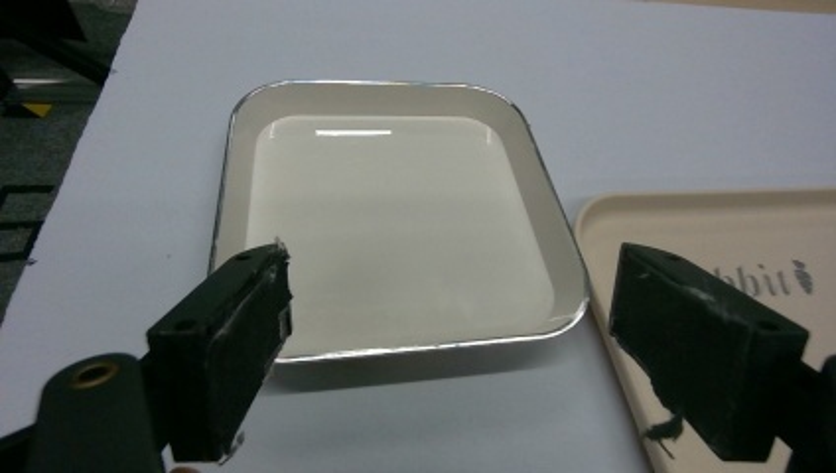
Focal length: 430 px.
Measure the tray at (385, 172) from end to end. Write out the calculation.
Physical span: about 15.7 cm
Endpoints: (218, 229), (554, 198)
Apparent span = sqrt((554 - 218)^2 + (229 - 198)^2) = 337 px
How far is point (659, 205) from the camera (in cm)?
23.0
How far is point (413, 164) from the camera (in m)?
0.232
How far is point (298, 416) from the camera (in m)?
0.153
